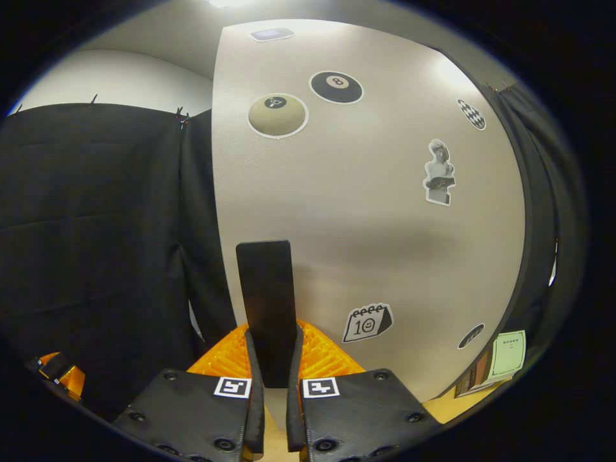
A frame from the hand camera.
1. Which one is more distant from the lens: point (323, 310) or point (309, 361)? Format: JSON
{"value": "point (323, 310)"}
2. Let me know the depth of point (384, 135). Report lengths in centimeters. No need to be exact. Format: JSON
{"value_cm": 13}
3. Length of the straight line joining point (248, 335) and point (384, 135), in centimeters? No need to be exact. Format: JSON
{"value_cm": 18}
